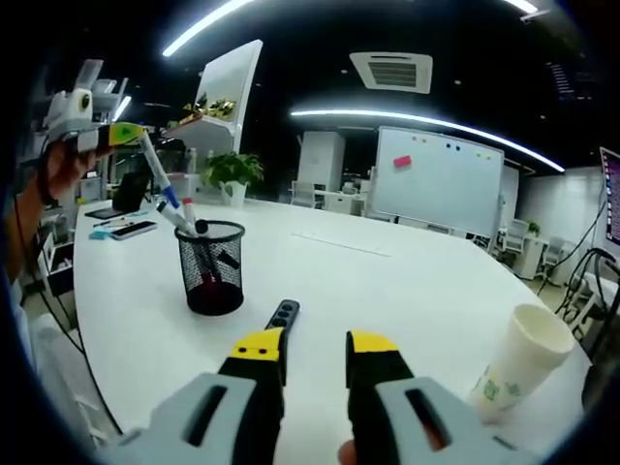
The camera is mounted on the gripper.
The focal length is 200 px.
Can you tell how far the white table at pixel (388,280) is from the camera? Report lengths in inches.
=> 14.4 in
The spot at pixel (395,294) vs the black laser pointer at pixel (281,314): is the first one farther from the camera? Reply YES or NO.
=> YES
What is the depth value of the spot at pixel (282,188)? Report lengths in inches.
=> 228.7 in
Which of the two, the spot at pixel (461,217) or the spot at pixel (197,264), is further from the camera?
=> the spot at pixel (461,217)
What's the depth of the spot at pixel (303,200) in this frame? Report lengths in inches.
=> 142.0 in
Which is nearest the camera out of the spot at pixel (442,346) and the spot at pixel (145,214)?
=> the spot at pixel (442,346)
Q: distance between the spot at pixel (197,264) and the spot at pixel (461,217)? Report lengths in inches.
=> 53.6 in
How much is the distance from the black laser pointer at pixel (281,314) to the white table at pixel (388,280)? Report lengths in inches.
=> 9.0 in
